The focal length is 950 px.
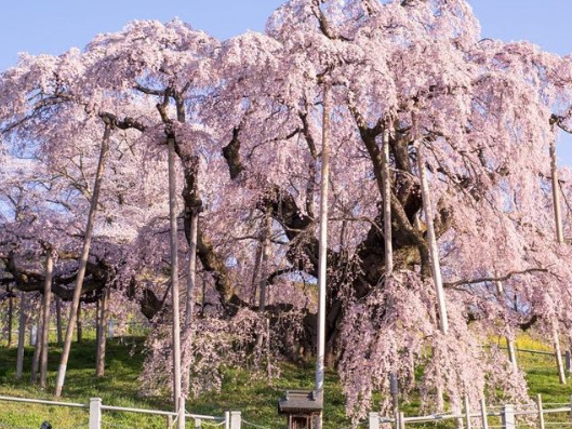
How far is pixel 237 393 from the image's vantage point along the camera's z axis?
29935 mm

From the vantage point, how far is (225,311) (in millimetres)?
31274

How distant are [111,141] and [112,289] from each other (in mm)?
7178

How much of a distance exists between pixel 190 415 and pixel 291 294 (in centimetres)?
1237

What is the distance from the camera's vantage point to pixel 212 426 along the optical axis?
25.8 meters

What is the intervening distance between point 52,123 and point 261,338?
9453mm

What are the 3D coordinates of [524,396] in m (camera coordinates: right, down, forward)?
(6.55, 4.98, 25.86)

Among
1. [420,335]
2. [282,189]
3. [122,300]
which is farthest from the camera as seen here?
[122,300]

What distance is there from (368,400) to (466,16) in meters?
12.5

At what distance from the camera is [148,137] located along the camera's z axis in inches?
1131

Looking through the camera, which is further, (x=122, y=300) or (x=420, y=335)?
(x=122, y=300)

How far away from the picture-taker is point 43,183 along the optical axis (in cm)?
3858

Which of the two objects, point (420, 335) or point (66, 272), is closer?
point (420, 335)

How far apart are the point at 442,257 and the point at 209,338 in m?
10.1

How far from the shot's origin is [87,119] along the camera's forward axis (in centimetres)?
3031

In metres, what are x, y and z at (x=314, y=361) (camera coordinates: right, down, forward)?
(1.00, 5.25, 33.76)

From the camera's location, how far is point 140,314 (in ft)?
130

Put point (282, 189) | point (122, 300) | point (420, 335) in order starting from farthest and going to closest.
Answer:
point (122, 300) → point (282, 189) → point (420, 335)

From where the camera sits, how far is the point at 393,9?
91.0ft

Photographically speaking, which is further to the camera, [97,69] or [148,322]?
[148,322]

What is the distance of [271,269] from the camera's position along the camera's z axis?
33.3m

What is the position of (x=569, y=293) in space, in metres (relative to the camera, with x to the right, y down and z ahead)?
(8.07, 2.25, 26.90)

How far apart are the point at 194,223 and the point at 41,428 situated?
9.60m
